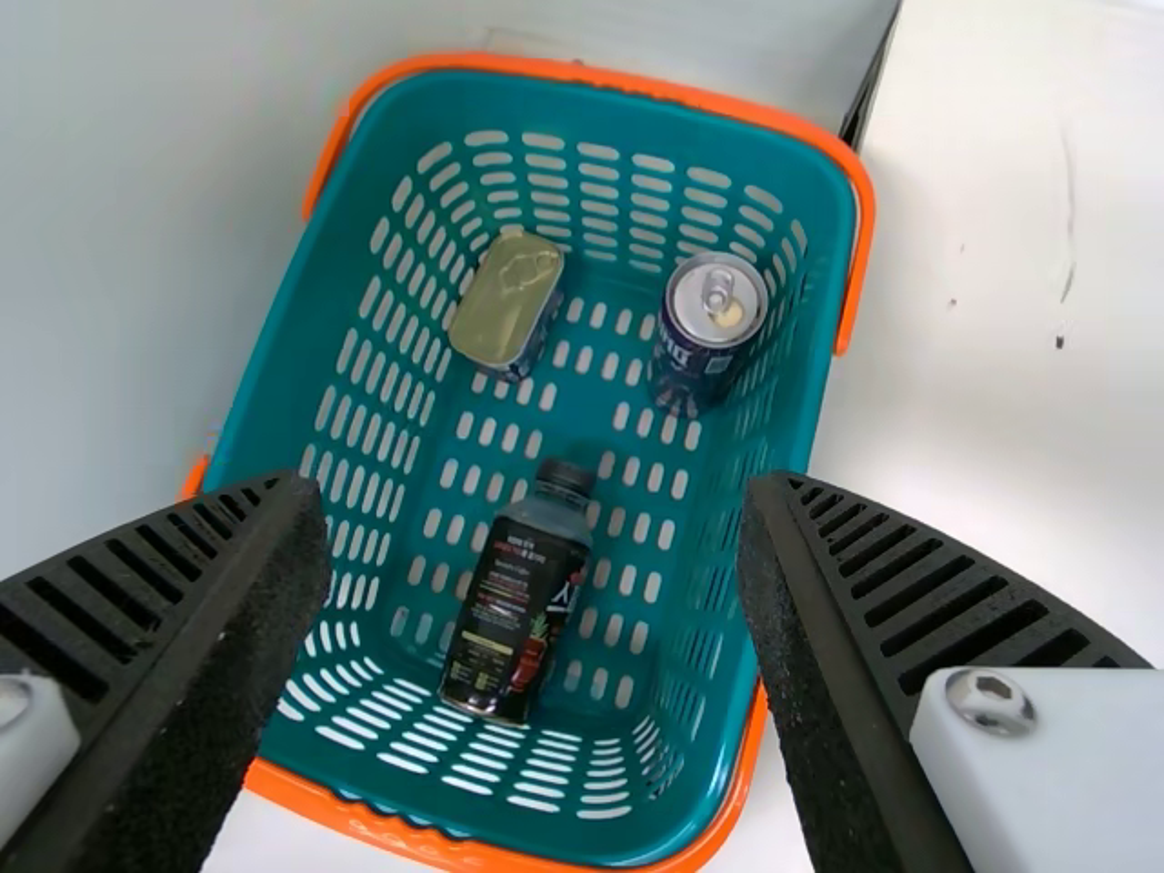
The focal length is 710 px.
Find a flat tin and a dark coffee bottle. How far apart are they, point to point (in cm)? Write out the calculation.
Flat tin: at (510, 301), depth ≈ 49.4 cm
Dark coffee bottle: at (510, 610), depth ≈ 42.5 cm
Offset in the image plane ≈ 19.7 cm
Depth offset = 49.4 - 42.5 = 6.9 cm
Straight-line distance = sqrt(offset in the image plane^2 + depth offset^2) = sqrt(19.7^2 + 6.9^2) = 20.9 cm
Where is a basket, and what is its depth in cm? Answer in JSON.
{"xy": [828, 237], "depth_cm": 34.6}
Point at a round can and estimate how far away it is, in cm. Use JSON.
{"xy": [706, 328], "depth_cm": 37.3}
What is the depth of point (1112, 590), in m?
0.345
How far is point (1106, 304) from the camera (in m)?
0.377
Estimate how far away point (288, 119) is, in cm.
43.6
